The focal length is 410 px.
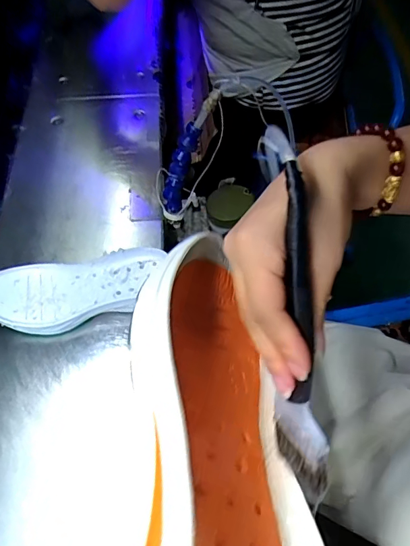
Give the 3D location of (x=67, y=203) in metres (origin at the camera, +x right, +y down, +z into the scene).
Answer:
(-0.186, -0.093, 0.557)

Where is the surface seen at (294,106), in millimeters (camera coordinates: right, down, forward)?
(172, -321, 793)

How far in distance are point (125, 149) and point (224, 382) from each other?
464 millimetres

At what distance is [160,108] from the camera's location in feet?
2.12

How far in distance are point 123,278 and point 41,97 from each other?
37.7 cm

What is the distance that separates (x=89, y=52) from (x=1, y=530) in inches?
28.07

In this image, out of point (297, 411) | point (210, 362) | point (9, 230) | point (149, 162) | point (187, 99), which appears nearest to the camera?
point (297, 411)

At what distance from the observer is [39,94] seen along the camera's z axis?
0.67 m

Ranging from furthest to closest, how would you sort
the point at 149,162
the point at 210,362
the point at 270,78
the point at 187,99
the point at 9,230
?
the point at 187,99
the point at 270,78
the point at 149,162
the point at 9,230
the point at 210,362

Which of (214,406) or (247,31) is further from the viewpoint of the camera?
(247,31)

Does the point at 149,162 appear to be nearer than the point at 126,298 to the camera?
No

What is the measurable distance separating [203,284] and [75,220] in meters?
0.30

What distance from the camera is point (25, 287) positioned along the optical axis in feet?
1.59

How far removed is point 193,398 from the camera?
22.3cm

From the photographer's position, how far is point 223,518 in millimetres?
191

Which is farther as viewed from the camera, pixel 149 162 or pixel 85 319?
pixel 149 162

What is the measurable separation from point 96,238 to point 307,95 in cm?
51.3

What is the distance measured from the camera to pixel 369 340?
1.432ft

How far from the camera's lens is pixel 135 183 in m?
0.58

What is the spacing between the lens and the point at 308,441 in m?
0.23

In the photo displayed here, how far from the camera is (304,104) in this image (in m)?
0.80

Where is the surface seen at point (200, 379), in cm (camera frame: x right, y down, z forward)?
(-0.3, 6.1, 23.9)
